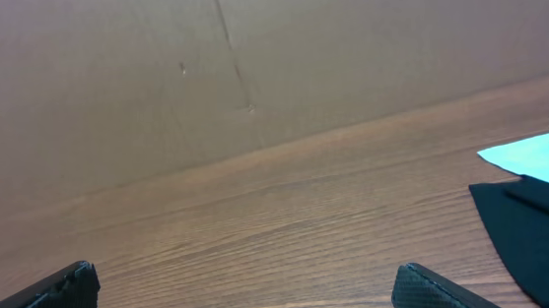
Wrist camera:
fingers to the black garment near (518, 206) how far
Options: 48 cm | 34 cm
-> 34 cm
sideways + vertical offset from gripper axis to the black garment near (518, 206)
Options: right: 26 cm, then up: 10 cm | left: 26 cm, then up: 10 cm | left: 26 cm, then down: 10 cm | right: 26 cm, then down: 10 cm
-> right: 26 cm, then down: 10 cm
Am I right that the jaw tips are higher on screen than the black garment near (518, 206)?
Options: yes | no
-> no
